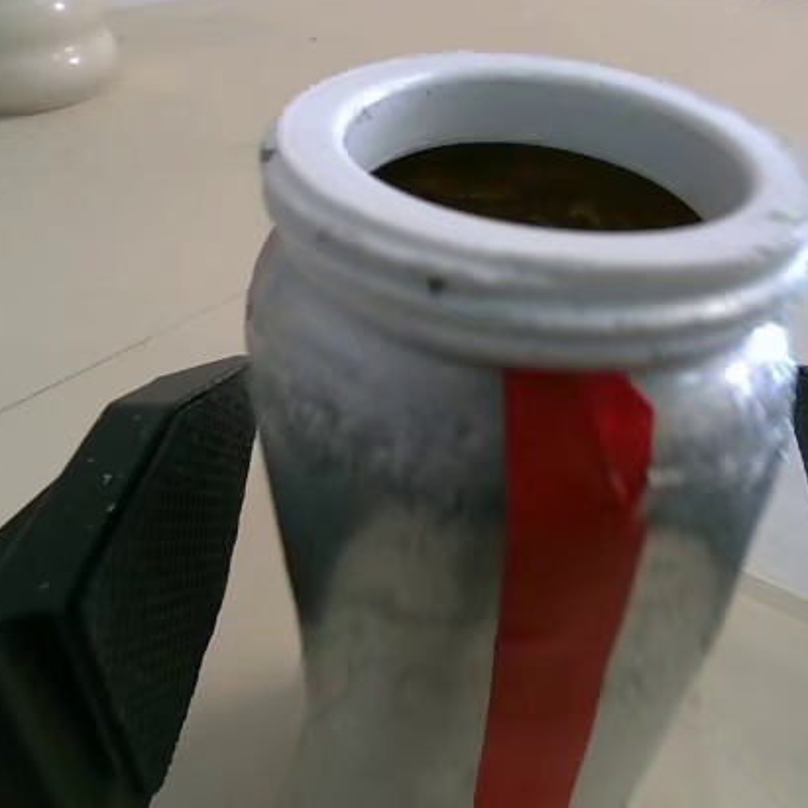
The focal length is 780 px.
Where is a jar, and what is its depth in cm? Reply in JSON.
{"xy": [494, 423], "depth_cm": 5.8}
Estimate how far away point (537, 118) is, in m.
0.076
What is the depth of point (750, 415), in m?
0.065
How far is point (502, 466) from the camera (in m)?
0.060
